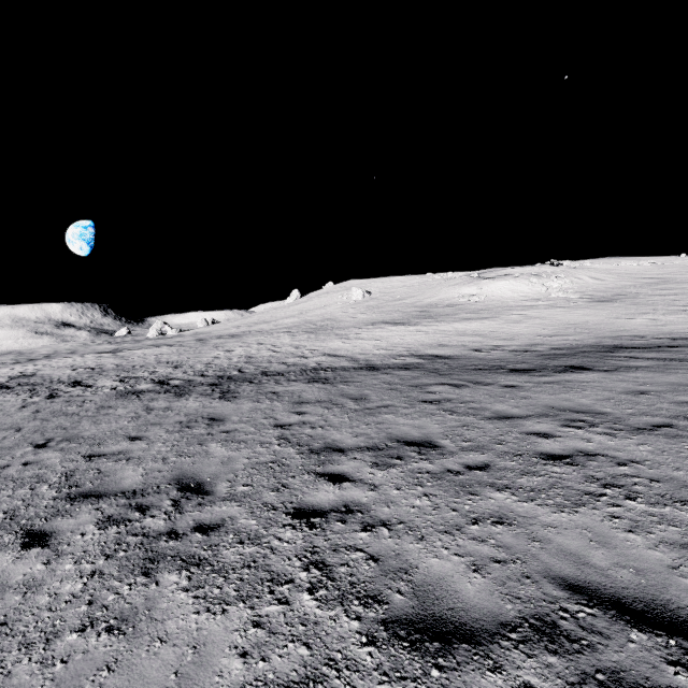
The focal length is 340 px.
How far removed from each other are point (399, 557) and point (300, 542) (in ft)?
3.87

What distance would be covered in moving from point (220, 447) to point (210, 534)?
126 inches

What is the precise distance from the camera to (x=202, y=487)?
18.6ft

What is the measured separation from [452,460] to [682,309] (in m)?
31.2

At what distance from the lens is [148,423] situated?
32.5 ft

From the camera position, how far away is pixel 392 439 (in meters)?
7.10

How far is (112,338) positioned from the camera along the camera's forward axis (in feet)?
251

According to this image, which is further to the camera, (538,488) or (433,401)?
(433,401)

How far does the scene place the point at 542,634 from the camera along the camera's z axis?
2723 millimetres

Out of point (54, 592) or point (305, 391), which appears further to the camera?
point (305, 391)

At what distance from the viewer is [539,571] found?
3.36 metres

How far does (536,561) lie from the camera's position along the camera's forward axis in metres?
3.48

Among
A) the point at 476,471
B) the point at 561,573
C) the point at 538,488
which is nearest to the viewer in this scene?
the point at 561,573

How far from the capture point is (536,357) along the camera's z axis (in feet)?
50.0

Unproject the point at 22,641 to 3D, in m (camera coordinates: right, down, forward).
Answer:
(-2.86, 2.64, 3.06)

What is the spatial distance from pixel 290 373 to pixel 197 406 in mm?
5682

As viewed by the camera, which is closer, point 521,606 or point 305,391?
point 521,606

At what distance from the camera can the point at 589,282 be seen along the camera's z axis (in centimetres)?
4019

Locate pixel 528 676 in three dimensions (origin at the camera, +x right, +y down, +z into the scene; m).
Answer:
(1.30, 2.35, 2.43)

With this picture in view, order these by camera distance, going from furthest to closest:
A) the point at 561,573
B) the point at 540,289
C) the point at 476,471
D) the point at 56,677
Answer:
the point at 540,289, the point at 476,471, the point at 561,573, the point at 56,677

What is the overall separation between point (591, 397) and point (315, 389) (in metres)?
8.25

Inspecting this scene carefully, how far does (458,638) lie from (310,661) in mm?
1187

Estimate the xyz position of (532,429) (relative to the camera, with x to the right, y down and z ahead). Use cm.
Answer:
(383, 174, 698)
